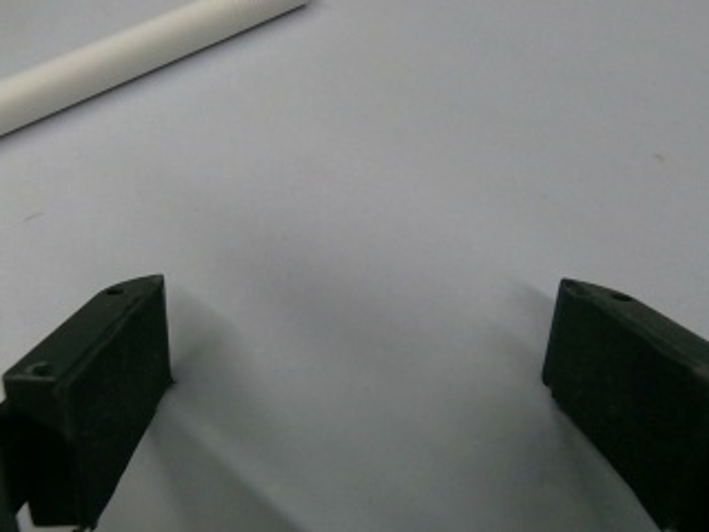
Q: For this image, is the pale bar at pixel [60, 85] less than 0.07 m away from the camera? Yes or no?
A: no
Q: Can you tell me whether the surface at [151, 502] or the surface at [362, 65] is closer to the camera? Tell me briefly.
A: The surface at [151, 502] is closest.
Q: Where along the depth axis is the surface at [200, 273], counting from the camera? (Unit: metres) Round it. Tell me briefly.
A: Maybe 0.11 m.
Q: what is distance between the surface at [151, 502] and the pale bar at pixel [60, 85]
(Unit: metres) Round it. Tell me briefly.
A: About 0.11 m.
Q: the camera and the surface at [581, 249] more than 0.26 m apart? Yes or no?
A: no
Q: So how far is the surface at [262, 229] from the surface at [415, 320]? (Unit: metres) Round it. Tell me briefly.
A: Around 0.04 m.
